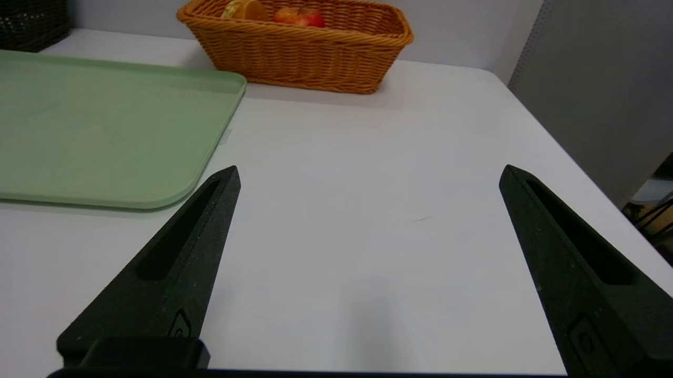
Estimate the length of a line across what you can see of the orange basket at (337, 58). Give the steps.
Real size ≈ 25.2 cm
Opposite edges: (202, 46), (404, 46)
Size in pixels = 404 − 202 = 202 px
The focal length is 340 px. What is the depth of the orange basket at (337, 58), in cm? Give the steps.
Distance from the camera = focal length × real size / size in pixels = 340 × 25.2 / 202 = 42.4 cm
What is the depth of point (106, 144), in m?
0.33
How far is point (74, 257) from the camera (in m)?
0.23
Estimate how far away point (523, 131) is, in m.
0.44
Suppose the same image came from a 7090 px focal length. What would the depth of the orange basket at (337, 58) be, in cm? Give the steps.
Distance from the camera = focal length × real size / size in pixels = 7090 × 25.2 / 202 = 884.5 cm
